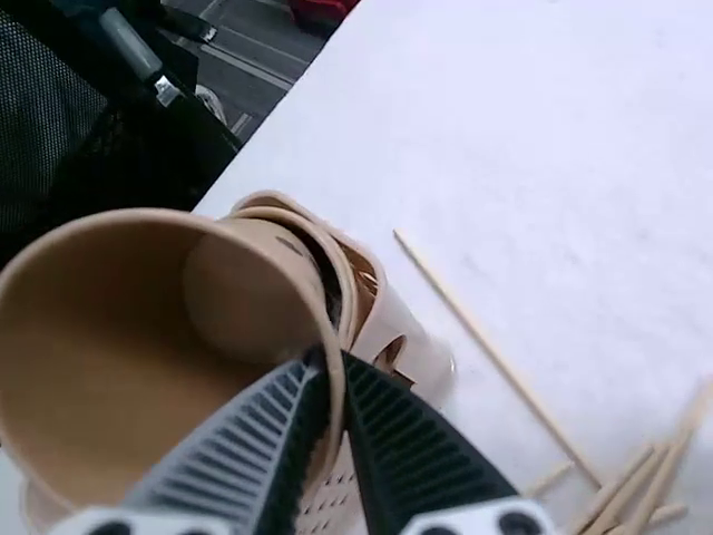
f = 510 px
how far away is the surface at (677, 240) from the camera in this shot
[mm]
Estimated at 261 mm.

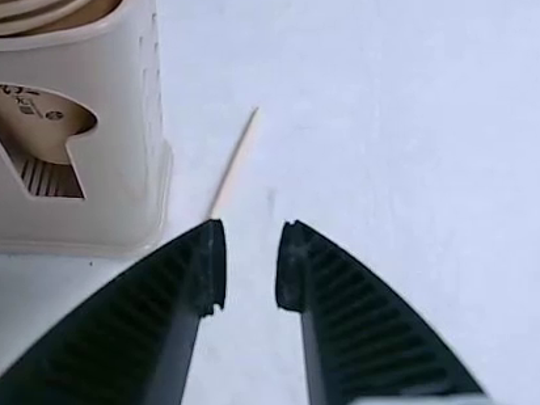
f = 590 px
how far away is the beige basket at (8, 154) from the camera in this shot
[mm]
Estimated at 207 mm.

